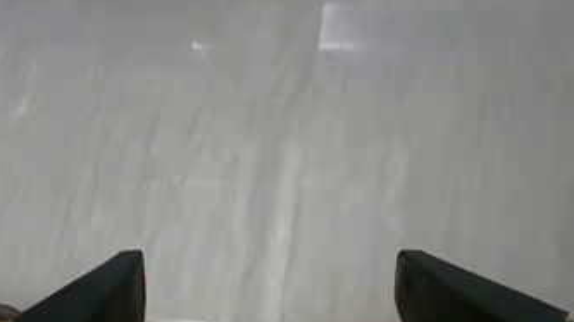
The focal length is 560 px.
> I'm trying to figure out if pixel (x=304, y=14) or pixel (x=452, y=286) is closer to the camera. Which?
It looks like pixel (x=452, y=286) is nearer.
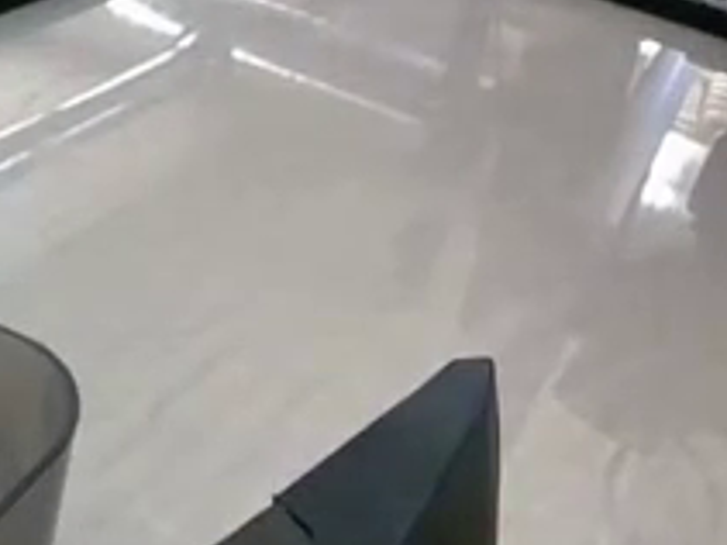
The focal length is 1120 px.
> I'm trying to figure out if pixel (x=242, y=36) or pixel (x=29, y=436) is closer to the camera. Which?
It looks like pixel (x=29, y=436) is nearer.
